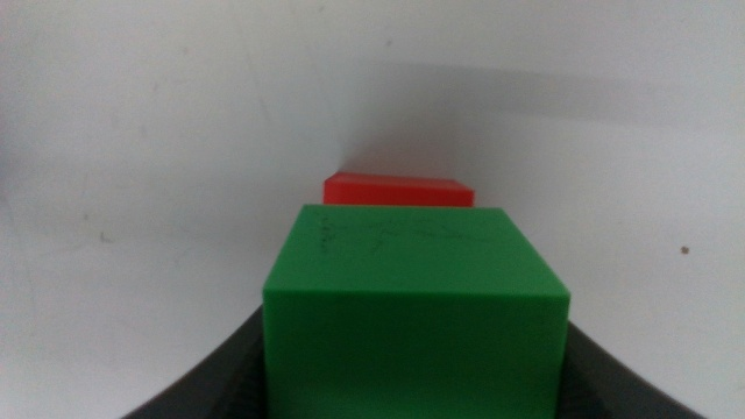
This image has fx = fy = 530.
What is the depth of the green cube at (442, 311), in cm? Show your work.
Physical span ≈ 5.2 cm
Edge pixels: (263, 311), (567, 311)
Span in pixels = 567 - 263 = 304 px
Depth = focal length × physical span / span in pixels = 530 × 5.2 / 304 = 9.1 cm
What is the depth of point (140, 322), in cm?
22.8
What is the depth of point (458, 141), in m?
0.215
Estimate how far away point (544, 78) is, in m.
0.211
